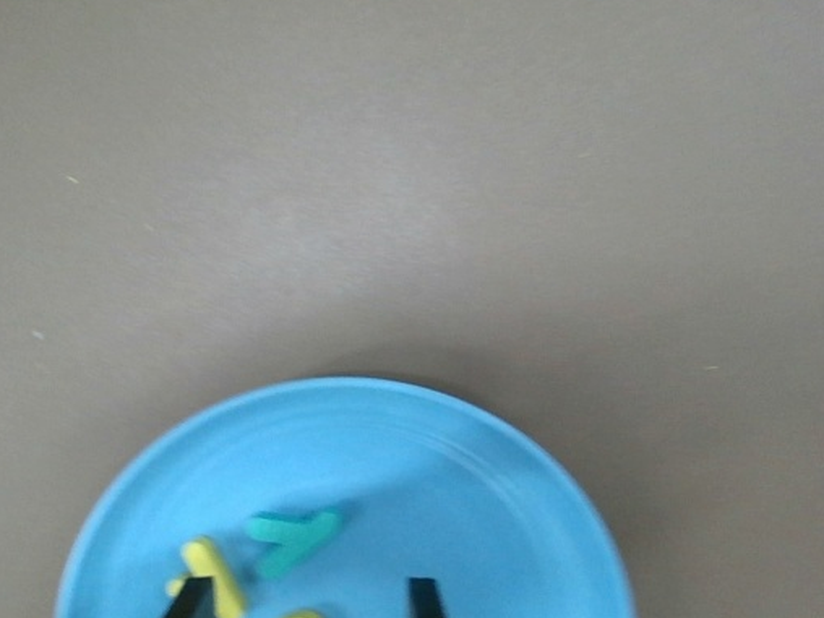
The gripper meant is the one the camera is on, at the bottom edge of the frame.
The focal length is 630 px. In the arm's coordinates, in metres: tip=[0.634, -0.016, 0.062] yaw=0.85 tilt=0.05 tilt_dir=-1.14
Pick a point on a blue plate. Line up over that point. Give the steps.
Blue plate: pixel (446, 495)
Where the gripper would land: (323, 522)
Offset right in the picture ~ 0.044 m
Offset up in the picture ~ 0.008 m
Picture right, in the arm's axes = (cos(yaw), sin(yaw)) = (cos(0.85), sin(0.85)) = (0.660, 0.751)
Picture up, in the arm's axes = (-sin(yaw), cos(yaw)) = (-0.751, 0.660)
Move = offset right * picture right + offset up * picture up = 0.044 * (0.660, 0.751) + 0.008 * (-0.751, 0.660) = (0.023, 0.038) m
New position = tip + move = (0.634, -0.016) + (0.023, 0.038) = (0.657, 0.022) m
Length of the move = sqrt(0.023**2 + 0.038**2) = 0.044 m
Lined up before the move (within 0.02 m)? 0.044 >= 0.02, so no
